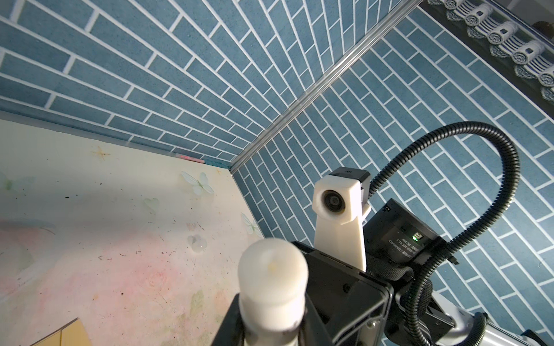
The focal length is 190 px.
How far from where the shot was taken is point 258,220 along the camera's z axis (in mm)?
830

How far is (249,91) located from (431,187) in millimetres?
608

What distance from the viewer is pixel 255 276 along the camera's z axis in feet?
0.21

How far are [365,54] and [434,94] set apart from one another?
9.94 inches

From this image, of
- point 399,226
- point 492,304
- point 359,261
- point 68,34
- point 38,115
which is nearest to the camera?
point 359,261

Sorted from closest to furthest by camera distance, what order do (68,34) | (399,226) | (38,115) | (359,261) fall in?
(359,261), (399,226), (68,34), (38,115)

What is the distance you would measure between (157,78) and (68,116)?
0.18 metres

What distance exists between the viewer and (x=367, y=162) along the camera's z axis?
0.66 meters

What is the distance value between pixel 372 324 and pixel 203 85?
1.748 feet

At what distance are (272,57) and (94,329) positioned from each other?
2.022 feet

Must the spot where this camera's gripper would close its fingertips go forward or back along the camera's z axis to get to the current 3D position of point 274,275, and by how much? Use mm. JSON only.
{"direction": "back", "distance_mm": 30}

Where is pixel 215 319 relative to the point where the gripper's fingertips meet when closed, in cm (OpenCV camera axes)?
(-11.1, 20.0, 30.6)

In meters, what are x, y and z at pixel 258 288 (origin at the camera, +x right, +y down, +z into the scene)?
(-0.003, 0.029, 0.062)

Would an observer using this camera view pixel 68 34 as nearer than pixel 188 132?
Yes

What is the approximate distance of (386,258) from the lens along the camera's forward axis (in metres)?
0.21

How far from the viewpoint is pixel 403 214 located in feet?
0.67

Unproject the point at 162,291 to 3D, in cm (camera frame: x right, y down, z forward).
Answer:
(-19.3, 17.3, 35.0)

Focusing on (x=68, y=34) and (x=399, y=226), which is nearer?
(x=399, y=226)

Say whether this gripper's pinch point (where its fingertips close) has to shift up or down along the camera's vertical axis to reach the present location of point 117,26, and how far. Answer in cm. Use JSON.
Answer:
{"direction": "up", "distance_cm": 29.8}

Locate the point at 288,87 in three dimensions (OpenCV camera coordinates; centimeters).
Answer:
(6.3, -32.1, 65.7)

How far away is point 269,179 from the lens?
81.1cm

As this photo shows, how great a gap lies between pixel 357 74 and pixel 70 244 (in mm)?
846

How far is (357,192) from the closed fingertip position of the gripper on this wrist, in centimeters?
9.8

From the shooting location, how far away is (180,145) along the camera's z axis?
2.009 ft

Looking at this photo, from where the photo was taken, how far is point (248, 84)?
0.55m

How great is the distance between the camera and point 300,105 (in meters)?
0.74

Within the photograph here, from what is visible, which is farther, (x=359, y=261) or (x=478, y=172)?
(x=478, y=172)
